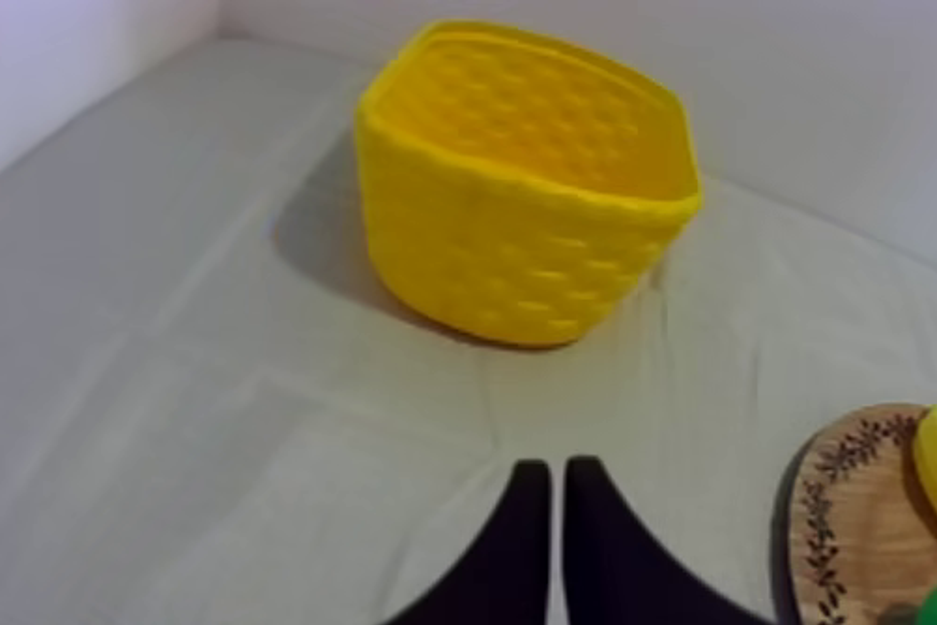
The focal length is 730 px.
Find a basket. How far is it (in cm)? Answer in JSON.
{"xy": [532, 189], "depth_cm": 33.7}
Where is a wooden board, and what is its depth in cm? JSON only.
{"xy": [872, 552], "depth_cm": 37.7}
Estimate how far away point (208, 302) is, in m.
0.390
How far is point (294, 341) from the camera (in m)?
0.389
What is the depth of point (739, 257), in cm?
60.1
